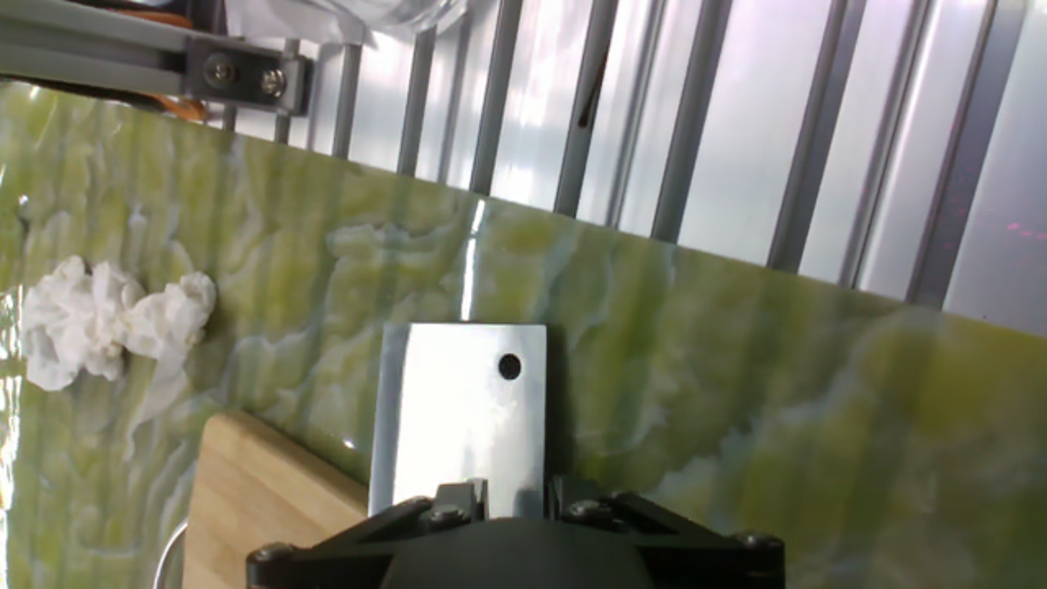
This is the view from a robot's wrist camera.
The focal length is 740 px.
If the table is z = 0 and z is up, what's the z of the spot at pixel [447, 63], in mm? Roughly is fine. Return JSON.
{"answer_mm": 0}

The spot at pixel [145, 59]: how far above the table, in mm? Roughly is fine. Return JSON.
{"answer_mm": 52}

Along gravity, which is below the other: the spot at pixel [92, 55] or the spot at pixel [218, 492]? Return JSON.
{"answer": "spot at pixel [218, 492]"}

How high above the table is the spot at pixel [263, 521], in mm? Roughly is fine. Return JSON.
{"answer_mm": 17}

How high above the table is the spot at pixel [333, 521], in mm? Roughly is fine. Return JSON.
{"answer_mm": 17}

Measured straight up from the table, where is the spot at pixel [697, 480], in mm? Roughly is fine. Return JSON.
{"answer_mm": 0}

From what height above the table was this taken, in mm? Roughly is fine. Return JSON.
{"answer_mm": 235}

